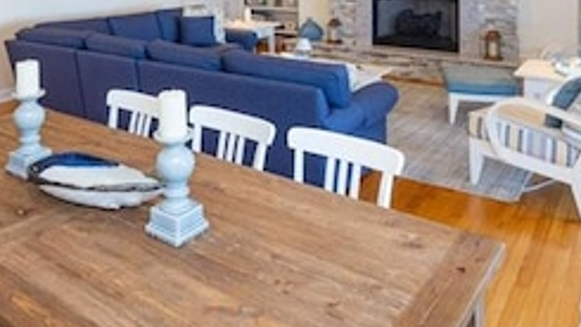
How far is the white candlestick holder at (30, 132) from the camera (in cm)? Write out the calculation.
Edge pixels: (36, 96), (25, 178)
Real size ≈ 27.9 cm
Size in the image = √((36 - 25)² + (178 - 96)²) = 83 px
Focal length ≈ 700 px
Depth = focal length × real size / size in the image = 700 × 27.9 / 83 = 235.3 cm
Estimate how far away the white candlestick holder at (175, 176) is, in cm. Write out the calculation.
Edge pixels: (158, 130), (180, 247)
Real size ≈ 30.5 cm
Size in the image = √((180 - 158)² + (247 - 130)²) = 119 px
Depth = focal length × real size / size in the image = 700 × 30.5 / 119 = 179.4 cm
